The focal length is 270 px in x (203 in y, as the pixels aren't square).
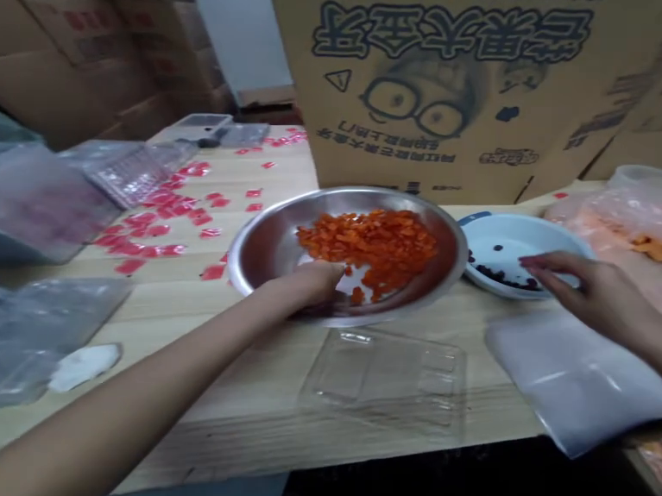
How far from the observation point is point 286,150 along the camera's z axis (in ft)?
3.04

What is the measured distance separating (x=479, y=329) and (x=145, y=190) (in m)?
0.86

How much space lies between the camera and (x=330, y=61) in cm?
36.1

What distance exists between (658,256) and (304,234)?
0.71 meters

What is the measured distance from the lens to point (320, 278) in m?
0.34

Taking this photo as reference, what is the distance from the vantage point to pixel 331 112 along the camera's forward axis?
1.436 feet

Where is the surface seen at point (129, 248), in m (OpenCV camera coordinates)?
(-0.390, -0.006, 0.644)

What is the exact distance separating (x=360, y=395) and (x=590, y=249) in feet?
1.54

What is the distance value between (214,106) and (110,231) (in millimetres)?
1538

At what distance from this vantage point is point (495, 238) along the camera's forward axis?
0.50 metres

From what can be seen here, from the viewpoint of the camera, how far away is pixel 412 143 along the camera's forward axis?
1.535 feet

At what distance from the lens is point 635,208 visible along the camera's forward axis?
1.183 feet

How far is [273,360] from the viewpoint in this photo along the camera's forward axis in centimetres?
41.2

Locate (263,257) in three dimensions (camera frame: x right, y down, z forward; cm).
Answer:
(-10.1, 1.6, 46.9)

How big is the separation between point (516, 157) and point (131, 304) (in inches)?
30.57

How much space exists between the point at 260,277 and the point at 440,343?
0.30 metres

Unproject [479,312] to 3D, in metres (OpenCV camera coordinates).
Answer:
(0.235, 0.135, 0.409)

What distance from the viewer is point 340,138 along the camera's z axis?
48.7cm
